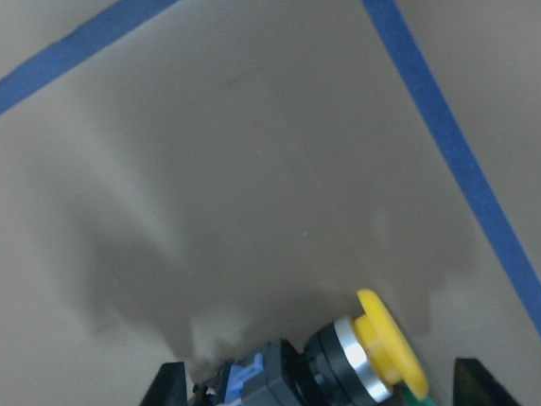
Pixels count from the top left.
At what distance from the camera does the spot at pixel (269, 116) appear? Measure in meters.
0.156
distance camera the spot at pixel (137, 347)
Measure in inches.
6.6
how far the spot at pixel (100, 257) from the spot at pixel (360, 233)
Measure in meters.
0.096
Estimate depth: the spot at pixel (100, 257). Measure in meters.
0.162
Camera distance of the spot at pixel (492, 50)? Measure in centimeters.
15.5
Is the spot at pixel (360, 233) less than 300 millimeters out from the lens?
yes
